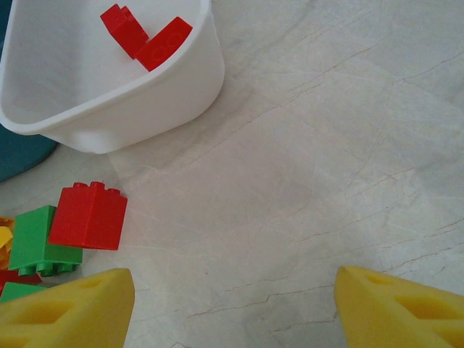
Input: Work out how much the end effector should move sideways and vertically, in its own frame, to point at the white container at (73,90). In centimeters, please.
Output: Left 14.6cm; up 2.7cm.
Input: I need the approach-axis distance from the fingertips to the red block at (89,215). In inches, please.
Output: 3.2in.
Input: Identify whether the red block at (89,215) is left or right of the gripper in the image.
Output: Left.
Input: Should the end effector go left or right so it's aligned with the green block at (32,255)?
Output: Left.
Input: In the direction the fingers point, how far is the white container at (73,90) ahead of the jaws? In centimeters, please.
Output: 20.2cm.
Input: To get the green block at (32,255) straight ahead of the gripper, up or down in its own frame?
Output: Down.
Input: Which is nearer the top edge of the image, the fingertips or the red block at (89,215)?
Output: The red block at (89,215).
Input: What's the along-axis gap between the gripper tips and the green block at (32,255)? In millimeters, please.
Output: 74mm.
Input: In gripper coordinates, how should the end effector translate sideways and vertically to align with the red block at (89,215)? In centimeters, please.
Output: Left 9.0cm; down 3.0cm.
